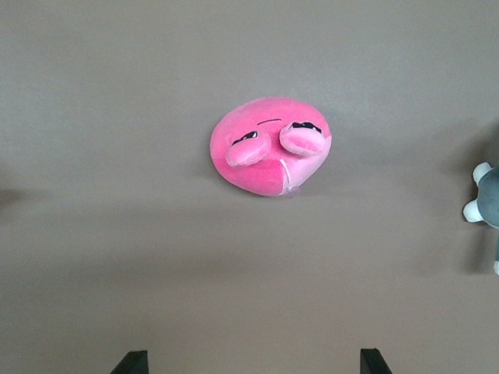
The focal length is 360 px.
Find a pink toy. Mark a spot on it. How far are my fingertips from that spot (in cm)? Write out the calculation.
Where the fingertips would meet: pixel (254, 354), depth ≈ 16.4 cm
Pink toy: pixel (273, 141), depth ≈ 47.1 cm
Ahead = object depth - fingertip depth = 47.1 - 16.4 = 30.7 cm
Right of the fingertips ≈ 0.4 cm
Down from the fingertips ≈ -16.8 cm
Distance = √(ahead² + right² + down²) = √(30.7² + 0.4² + (-16.8)²) = 35.0 cm
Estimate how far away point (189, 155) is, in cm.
62.9
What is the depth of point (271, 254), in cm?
67.6
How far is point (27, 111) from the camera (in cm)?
59.5
